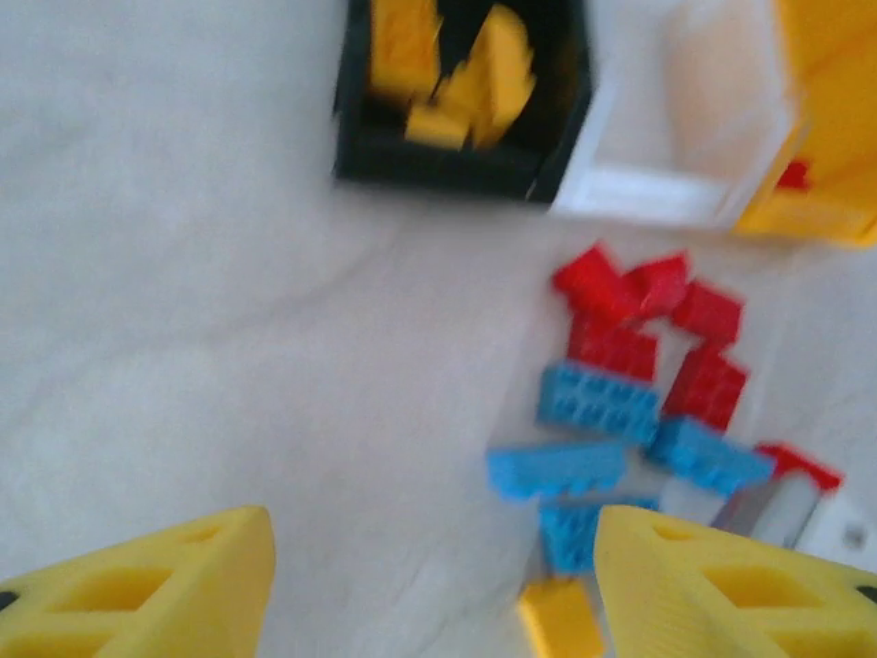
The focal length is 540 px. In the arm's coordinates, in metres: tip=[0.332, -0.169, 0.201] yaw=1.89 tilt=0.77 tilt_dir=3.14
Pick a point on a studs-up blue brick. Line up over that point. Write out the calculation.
Studs-up blue brick: pixel (583, 398)
Where the gripper would land: (323, 497)
Gap right in the picture ~ 0.132 m
Gap up in the picture ~ 0.050 m
Picture right, in the arm's axes = (cos(yaw), sin(yaw)) = (cos(1.89), sin(1.89)) = (-0.314, 0.949)
Picture up, in the arm's axes = (-sin(yaw), cos(yaw)) = (-0.949, -0.314)
Move = gap right * picture right + gap up * picture up = 0.132 * (-0.314, 0.949) + 0.050 * (-0.949, -0.314) = (-0.089, 0.110) m
Target = tip + move = (0.332, -0.169) + (-0.089, 0.110) = (0.243, -0.059) m
Distance to move = sqrt((-0.089)**2 + 0.110**2) = 0.141 m
Lined up before the move (within 0.02 m)? 0.141 >= 0.02, so no
